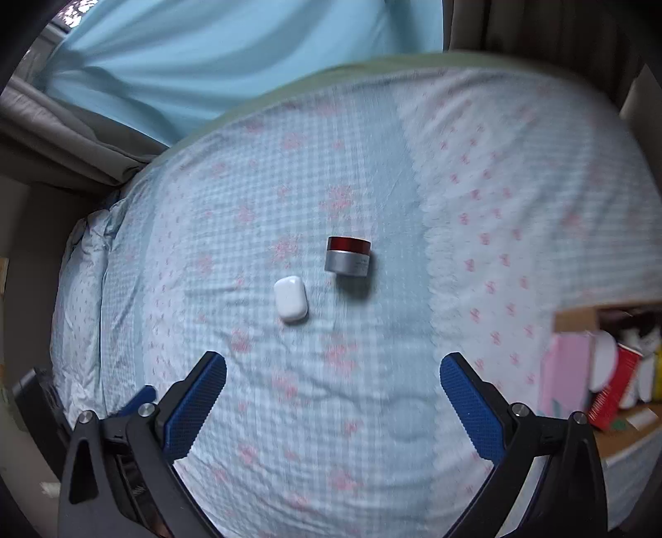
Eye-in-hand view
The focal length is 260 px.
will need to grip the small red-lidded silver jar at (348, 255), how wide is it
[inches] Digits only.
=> 2.0
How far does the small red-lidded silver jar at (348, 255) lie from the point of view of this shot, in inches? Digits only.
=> 11.3
